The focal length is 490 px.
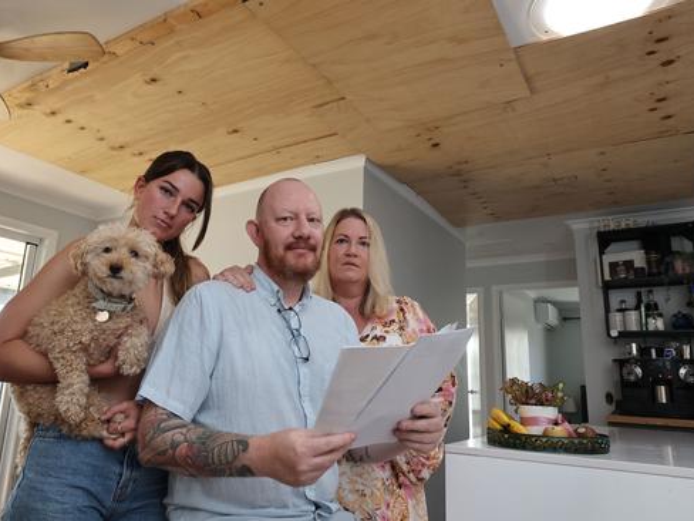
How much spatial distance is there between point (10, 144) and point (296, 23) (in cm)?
216

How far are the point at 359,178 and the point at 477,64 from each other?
3.41ft

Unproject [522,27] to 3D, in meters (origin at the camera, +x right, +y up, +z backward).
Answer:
(0.65, 0.86, -1.85)

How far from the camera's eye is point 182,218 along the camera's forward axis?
53.7 inches

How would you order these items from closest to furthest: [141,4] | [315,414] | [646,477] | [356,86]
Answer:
[315,414], [646,477], [141,4], [356,86]

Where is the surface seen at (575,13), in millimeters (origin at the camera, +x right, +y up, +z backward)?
(804, 873, -1780)

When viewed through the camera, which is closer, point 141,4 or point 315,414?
point 315,414

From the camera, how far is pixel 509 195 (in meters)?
3.54

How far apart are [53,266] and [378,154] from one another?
201 centimetres

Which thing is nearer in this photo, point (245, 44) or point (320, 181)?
point (245, 44)

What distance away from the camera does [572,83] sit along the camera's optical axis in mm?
2197

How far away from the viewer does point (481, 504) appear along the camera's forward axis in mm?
1664

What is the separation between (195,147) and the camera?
2.84m

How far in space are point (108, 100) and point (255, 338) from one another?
1867mm

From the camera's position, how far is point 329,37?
1868 mm

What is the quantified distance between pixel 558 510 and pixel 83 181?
3526 mm

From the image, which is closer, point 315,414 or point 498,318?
point 315,414

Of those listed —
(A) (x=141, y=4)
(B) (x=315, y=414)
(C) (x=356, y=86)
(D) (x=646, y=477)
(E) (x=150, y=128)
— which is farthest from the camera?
(E) (x=150, y=128)

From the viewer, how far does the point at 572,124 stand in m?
2.55

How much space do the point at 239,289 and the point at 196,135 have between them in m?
1.87

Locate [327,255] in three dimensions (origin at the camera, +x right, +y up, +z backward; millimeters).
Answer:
(-79, 20, -1954)

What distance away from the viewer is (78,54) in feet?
5.76

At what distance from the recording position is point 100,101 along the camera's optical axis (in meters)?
2.35
